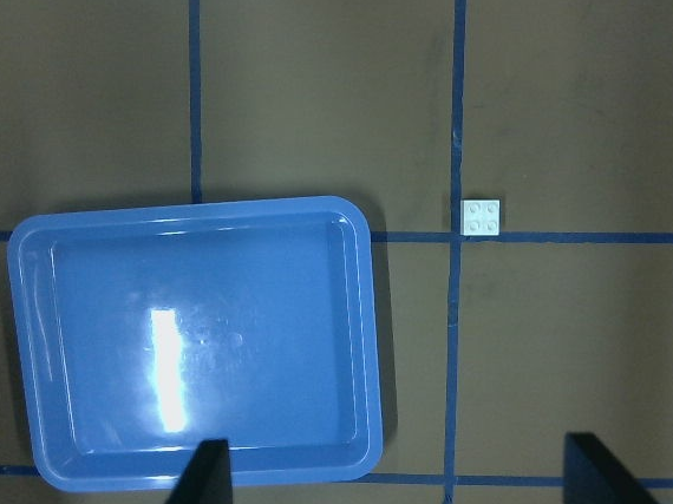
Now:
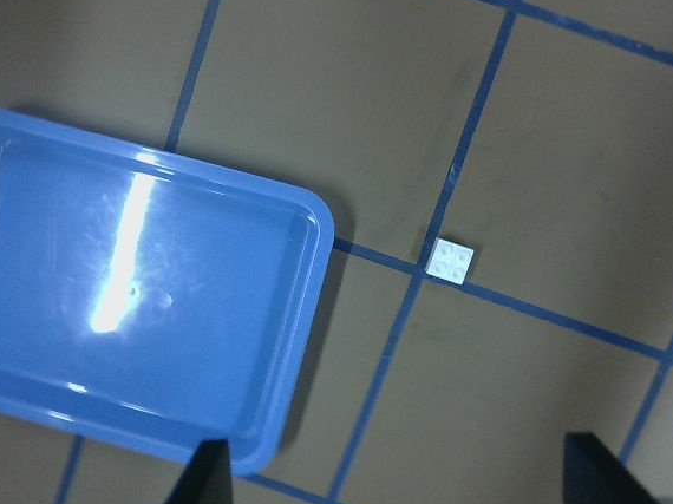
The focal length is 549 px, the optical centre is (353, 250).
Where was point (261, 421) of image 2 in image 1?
[359, 421]
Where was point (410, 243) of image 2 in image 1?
[438, 214]
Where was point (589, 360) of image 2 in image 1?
[640, 265]
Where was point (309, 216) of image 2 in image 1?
[341, 219]
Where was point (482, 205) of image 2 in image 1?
[493, 158]
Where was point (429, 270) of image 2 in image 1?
[465, 232]
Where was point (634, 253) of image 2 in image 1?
[646, 154]
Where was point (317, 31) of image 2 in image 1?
[293, 54]
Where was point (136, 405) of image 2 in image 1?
[243, 444]
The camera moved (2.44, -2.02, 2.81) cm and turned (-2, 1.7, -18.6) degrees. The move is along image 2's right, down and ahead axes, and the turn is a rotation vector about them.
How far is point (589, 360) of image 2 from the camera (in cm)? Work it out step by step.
Match in image 1: (640, 265)
Lens distortion: small
With the camera's turn undone = (640, 265) rotated by (2, -1.7, 18.6) degrees = (603, 333)
Parallax in y = 333 - 360 = -27 px
Pixels from centre = 333 - 250 = 83 px
Depth = (focal length × move down - pixels from centre × move ahead) / parallax = (549 × (-2.02) - 83 × 2.81) / (-27) = (-1108.98 - 233.23) / (-27) = -1342.21 / (-27) = 49.7 cm
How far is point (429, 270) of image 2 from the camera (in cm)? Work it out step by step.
Match in image 1: (465, 232)
Lens distortion: small
With the camera's turn undone = (465, 232) rotated by (2, -1.7, 18.6) degrees = (451, 247)
Parallax in y = 247 - 270 = -23 px
Pixels from centre = 247 - 250 = -3 px
Depth = (focal length × move down - pixels from centre × move ahead) / parallax = (549 × (-2.02) - (-3) × 2.81) / (-23) = (-1108.98 - (-8.43)) / (-23) = -1100.55 / (-23) = 47.9 cm
